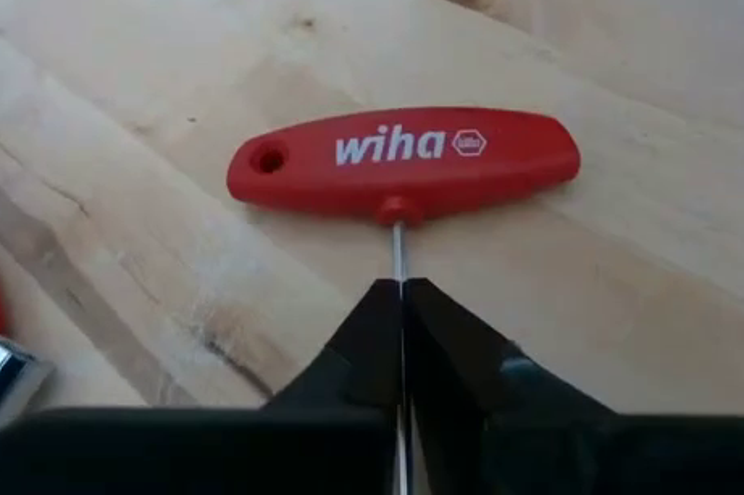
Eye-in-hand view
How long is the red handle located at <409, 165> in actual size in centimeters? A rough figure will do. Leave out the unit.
6

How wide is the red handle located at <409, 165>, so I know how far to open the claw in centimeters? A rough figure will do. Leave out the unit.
2

